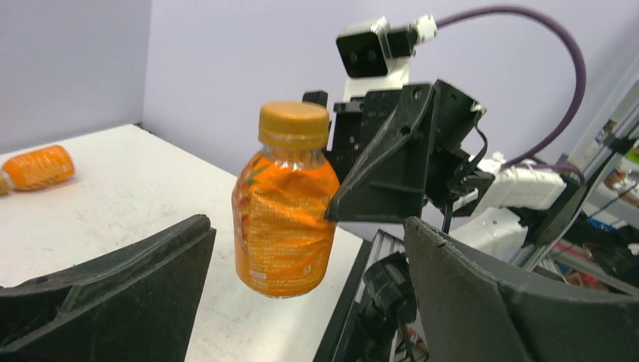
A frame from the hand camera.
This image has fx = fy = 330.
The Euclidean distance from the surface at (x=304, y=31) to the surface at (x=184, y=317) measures 69.8 cm.
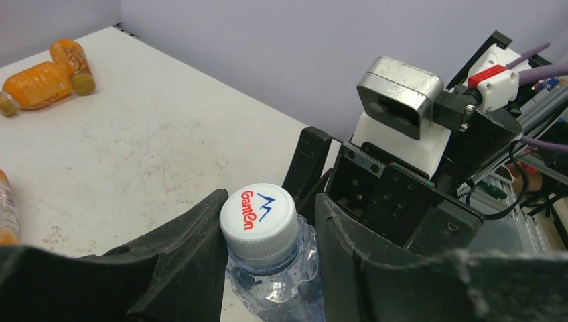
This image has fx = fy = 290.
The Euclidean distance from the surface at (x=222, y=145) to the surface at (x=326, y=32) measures 34.7 cm.
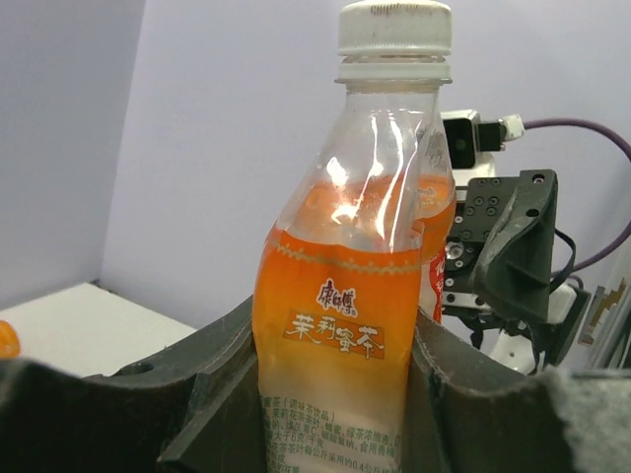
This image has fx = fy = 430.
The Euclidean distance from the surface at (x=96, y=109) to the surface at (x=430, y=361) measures 93.2 cm.
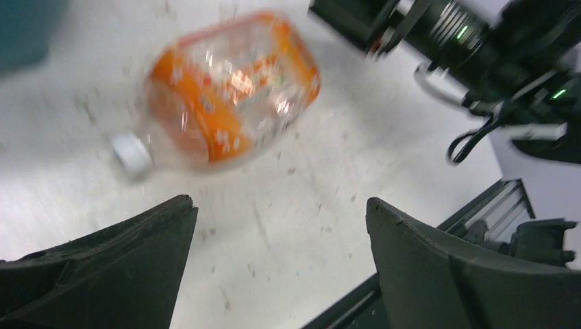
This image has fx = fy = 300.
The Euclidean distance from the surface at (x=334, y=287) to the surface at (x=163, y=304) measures 25.7 cm.
